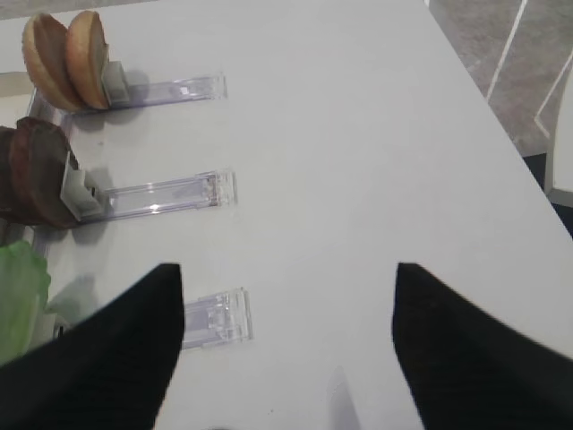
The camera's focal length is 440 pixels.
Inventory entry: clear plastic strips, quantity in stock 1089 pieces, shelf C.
which of the surface at (455, 407) and the patties at (37, 170) does the camera see from farther away
=> patties at (37, 170)
Which has the lower depth value, the surface at (185, 392) or the surface at (399, 37)?
=> surface at (185, 392)
distance camera the surface at (397, 170)
(Unit: inches) Just the number.
=> 16.2
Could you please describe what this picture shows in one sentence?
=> A dark two-fingered gripper is over a mostly empty white tabletop, with tan and dark brown disc-shaped items, a green item and clear plastic strips along the left side.
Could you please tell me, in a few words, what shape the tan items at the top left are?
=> Round, flat discs
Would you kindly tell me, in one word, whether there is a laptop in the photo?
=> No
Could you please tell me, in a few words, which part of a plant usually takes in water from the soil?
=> The roots
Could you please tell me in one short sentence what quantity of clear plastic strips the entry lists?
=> The entry lists 1089 pieces.
